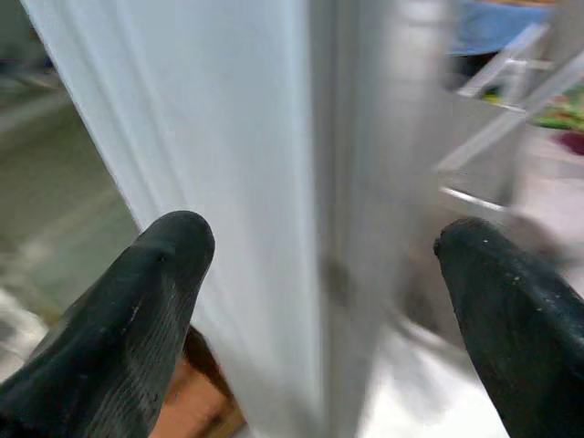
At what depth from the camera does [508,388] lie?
0.234 feet

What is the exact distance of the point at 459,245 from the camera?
9.0 cm

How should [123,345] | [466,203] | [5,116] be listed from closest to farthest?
[123,345] → [5,116] → [466,203]

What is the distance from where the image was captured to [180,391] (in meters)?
0.73

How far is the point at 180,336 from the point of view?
82 millimetres

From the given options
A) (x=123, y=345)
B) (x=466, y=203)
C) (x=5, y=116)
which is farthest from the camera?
(x=466, y=203)

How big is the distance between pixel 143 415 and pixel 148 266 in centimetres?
2.7

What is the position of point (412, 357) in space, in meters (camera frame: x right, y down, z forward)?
(0.265, 0.314, 0.801)

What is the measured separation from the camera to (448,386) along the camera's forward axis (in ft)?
2.49

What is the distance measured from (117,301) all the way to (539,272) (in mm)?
77

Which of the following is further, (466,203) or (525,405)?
(466,203)

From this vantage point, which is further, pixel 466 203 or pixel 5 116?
pixel 466 203

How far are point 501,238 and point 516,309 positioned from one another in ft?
0.07

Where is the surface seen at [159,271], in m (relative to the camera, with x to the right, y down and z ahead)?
(-0.025, 0.011, 0.069)

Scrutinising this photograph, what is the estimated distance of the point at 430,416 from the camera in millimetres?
725

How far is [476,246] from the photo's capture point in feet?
0.27

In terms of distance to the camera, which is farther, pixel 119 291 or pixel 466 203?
pixel 466 203

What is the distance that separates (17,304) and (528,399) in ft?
1.64

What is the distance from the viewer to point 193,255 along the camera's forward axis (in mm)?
87

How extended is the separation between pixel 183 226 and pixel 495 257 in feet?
0.23

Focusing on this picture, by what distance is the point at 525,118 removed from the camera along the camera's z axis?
0.50 metres

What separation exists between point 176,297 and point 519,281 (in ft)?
0.22

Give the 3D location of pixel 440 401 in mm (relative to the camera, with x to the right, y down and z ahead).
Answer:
(303, 381, 742)
